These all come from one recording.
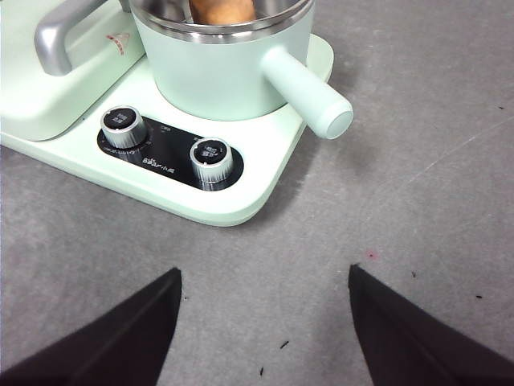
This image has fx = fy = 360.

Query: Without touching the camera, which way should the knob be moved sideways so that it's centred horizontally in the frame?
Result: right
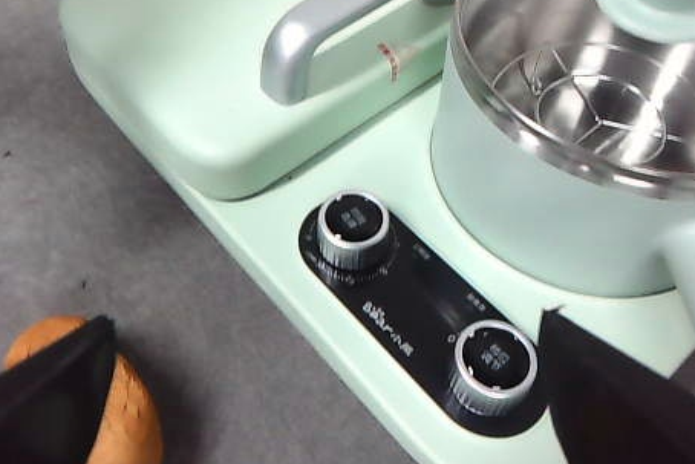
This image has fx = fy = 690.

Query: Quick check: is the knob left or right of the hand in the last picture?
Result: right
